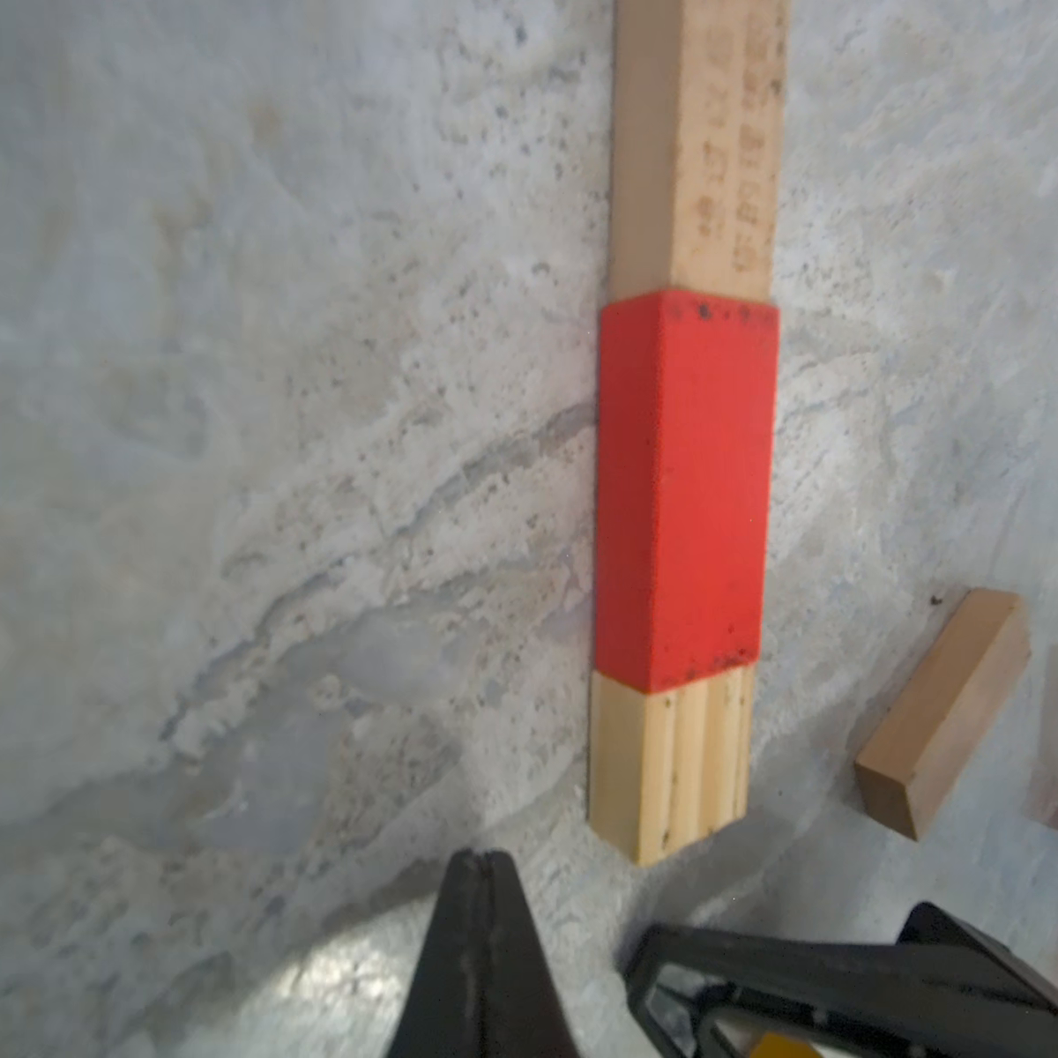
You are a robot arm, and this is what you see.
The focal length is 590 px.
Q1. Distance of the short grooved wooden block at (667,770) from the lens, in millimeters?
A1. That's 100 millimeters.

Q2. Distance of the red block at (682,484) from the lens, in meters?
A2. Somewhere near 0.092 meters.

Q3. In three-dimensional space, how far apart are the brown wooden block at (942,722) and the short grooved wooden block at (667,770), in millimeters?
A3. About 111 millimeters.

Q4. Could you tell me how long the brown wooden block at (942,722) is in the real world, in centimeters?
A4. 7.7 centimeters end to end.

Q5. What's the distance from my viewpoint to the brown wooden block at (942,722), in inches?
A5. 6.3 inches or so.

